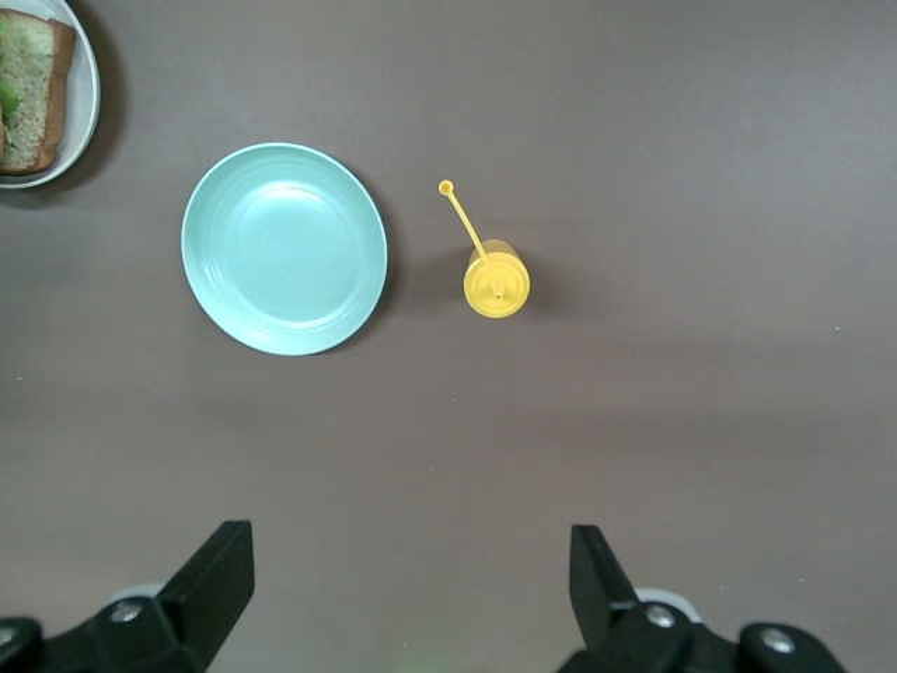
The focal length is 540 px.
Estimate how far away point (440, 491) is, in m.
0.589
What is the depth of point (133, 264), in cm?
55.0
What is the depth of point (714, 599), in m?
0.602
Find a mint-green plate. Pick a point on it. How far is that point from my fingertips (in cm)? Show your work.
Where the fingertips would meet: pixel (416, 536), depth ≈ 16.4 cm
Mint-green plate: pixel (282, 234), depth ≈ 52.8 cm
Forward = object depth - fingertip depth = 52.8 - 16.4 = 36.4 cm
Right of the fingertips ≈ -15.5 cm
Down from the fingertips ≈ -16.1 cm
Total distance = sqrt(forward^2 + right^2 + down^2) = sqrt(36.4^2 + (-15.5)^2 + (-16.1)^2) = 42.7 cm
